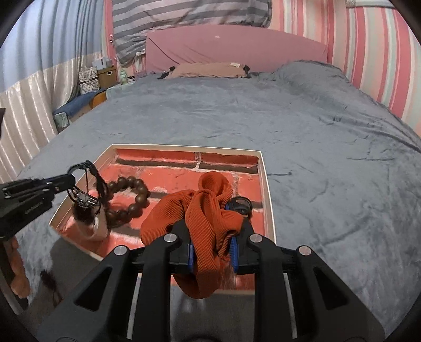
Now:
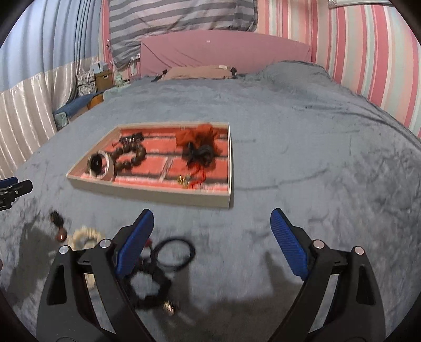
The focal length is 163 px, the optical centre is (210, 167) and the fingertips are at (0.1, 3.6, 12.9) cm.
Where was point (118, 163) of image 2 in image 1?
[111, 213]
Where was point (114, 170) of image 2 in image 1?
[107, 223]
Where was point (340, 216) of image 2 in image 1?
[377, 279]
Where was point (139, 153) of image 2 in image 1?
[138, 197]
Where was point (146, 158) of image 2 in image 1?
[148, 203]
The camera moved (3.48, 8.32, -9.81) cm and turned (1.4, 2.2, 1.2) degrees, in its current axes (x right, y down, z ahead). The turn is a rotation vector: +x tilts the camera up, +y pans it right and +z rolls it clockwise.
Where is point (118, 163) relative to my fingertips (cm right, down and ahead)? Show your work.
Match in image 1: (111, 213)
Lens distortion: too large to triangulate
Estimated depth ≈ 29.7 cm
Right of the camera ≈ -19.0 cm
Down from the camera ≈ -0.8 cm
From the fingertips = (right, down, depth) - fingertips = (-19.0, -0.8, 29.7) - (0.1, 3.6, 12.9) = (-19.1, -4.4, 16.8) cm
Between the fingers? no
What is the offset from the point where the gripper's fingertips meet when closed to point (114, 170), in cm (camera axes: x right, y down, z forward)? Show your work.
Match in image 1: (107, 223)
Lens distortion: too large to triangulate
Estimated depth ≈ 29.2 cm
Right of the camera ≈ -19.6 cm
Down from the camera ≈ 0.6 cm
From the fingertips = (right, down, depth) - fingertips = (-19.6, 0.6, 29.2) - (0.1, 3.6, 12.9) = (-19.7, -3.0, 16.3) cm
Between the fingers? no
